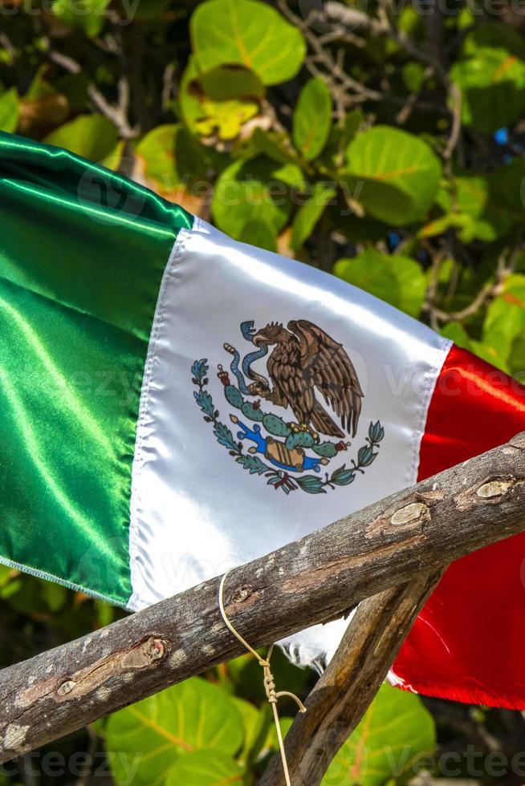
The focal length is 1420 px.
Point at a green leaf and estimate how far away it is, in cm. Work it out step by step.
Location: (393, 174)
Edge pixels: (363, 133), (423, 216)
Size in the image = sqrt((423 - 363)^2 + (216 - 133)^2) = 102 px
Physical size: about 12.5 cm
Depth = focal length * physical size / size in the image = 1420 * 12.5 / 102 = 174.0 cm
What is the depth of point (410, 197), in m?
1.745
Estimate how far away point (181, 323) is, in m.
1.363
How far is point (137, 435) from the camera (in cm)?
136.7
